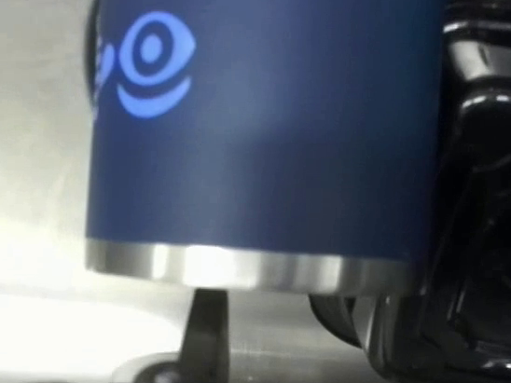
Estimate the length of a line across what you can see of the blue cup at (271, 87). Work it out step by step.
Real size ≈ 8.3 cm
Edges: (90, 79), (440, 95)
Apparent size = √((440 - 90)² + (95 - 79)²) = 350 px
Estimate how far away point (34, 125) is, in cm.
23.4
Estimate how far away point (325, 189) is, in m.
0.14
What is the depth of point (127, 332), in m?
0.27
